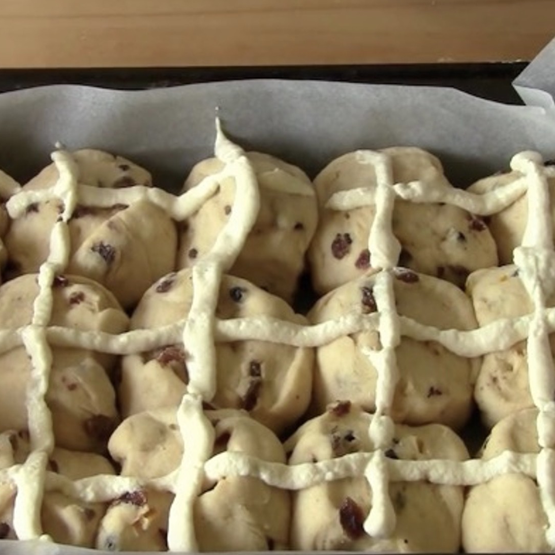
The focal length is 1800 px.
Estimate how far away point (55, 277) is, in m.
0.602
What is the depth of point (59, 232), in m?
0.616
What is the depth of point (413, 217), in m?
0.630
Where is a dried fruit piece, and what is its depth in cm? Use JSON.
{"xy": [351, 518], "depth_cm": 54.1}
